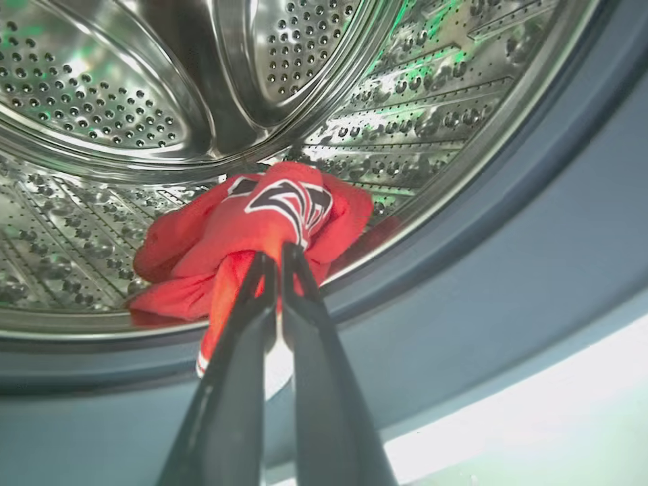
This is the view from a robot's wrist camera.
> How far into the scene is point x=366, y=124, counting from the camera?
39.2 cm.
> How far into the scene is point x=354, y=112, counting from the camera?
41.0 cm.
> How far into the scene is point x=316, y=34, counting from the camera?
39.9 cm.
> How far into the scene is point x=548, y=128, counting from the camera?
13.2 cm.
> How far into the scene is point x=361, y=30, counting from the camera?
40.6 cm.
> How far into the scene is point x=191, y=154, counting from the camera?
44.4 cm.
